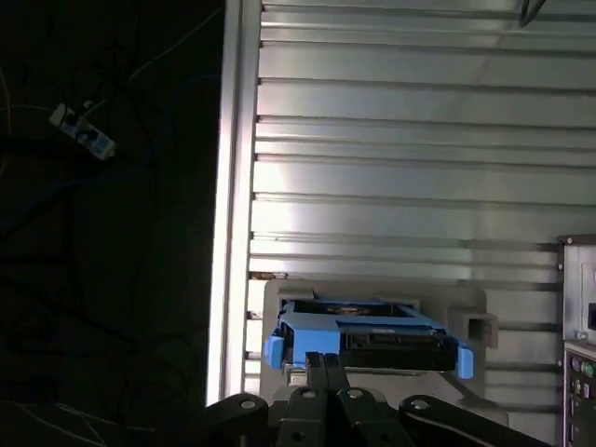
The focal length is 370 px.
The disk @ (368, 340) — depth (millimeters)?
approximately 213 mm
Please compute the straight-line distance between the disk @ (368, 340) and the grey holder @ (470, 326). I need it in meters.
approximately 0.177 m
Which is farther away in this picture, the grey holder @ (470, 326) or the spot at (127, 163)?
the spot at (127, 163)
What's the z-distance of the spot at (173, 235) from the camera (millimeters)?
approximately 1199 mm
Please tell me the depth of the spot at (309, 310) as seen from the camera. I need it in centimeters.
approximately 29.4 cm
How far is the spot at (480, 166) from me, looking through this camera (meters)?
approximately 0.371 m
